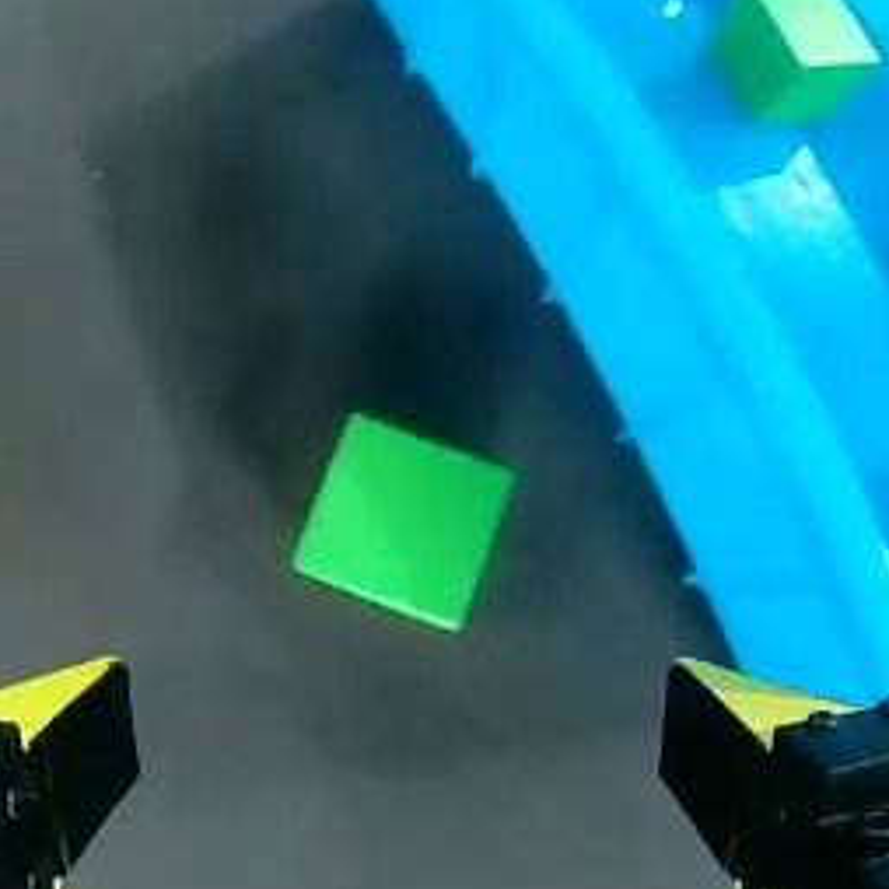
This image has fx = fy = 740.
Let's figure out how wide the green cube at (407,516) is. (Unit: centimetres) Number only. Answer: 3.0
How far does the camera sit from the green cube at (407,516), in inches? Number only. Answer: 4.9
